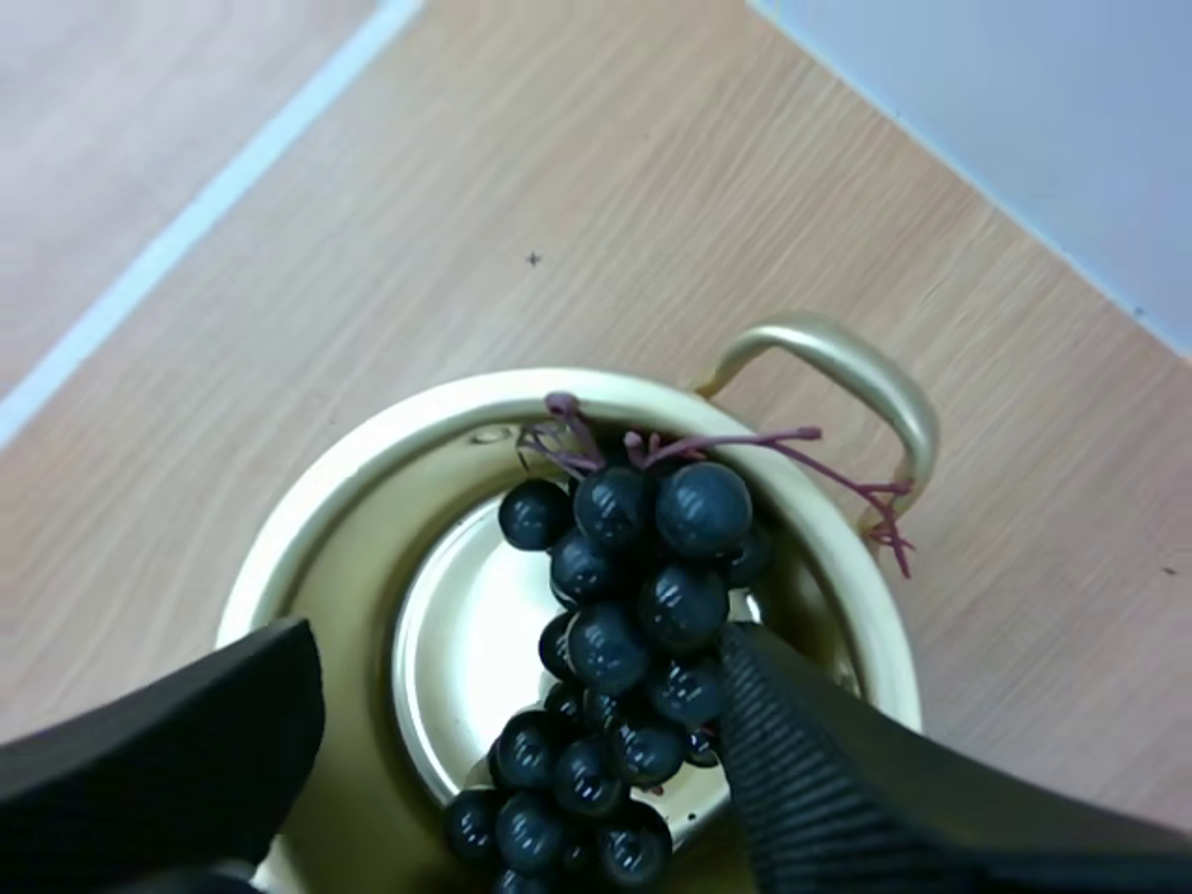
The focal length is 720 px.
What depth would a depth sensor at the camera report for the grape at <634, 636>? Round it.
16 centimetres.
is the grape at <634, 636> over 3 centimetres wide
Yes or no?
No.
